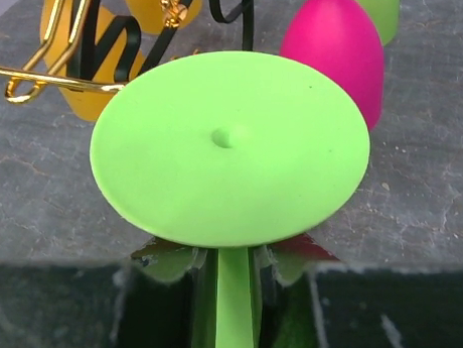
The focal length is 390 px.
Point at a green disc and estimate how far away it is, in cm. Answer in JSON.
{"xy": [223, 148], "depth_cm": 10.3}
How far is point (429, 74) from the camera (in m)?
0.45
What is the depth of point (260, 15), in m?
0.56
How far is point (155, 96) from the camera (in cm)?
11.6
